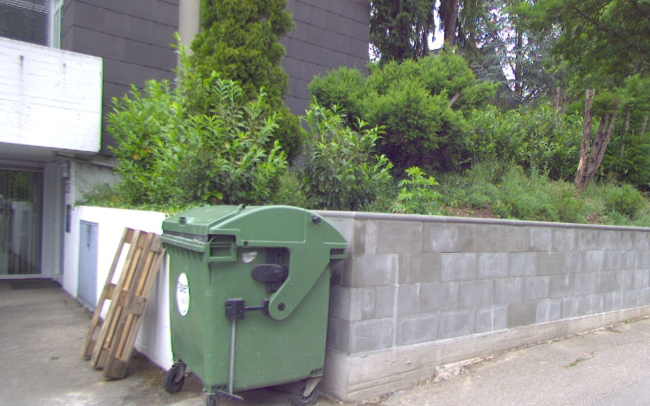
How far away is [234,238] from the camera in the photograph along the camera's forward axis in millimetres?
3496

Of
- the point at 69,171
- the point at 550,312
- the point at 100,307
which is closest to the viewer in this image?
the point at 100,307

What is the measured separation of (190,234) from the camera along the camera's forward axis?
373cm

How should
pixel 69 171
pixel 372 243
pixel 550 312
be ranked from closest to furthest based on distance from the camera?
1. pixel 372 243
2. pixel 550 312
3. pixel 69 171

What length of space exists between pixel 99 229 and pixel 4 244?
4390 millimetres

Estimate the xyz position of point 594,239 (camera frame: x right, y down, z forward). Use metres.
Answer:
(3.22, 0.40, 5.99)

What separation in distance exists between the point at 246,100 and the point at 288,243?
255 cm

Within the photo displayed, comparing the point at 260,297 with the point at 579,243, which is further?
the point at 579,243

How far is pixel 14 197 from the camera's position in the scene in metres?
10.3

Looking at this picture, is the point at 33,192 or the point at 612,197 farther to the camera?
the point at 33,192

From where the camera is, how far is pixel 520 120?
38.0 feet

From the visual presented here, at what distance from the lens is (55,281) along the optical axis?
9942 mm

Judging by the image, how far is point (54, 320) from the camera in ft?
21.9

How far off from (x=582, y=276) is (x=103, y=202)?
20.2 ft

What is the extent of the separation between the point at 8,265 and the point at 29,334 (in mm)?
4976

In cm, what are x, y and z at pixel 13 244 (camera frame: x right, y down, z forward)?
(-558, 75, 1040)

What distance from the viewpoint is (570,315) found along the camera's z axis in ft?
18.9

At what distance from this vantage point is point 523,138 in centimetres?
1095

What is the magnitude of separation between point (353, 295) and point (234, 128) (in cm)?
250

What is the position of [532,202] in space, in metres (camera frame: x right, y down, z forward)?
(3.11, -0.02, 7.66)

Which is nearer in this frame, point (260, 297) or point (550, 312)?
point (260, 297)

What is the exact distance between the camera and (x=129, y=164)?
722cm

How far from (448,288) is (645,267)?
395cm
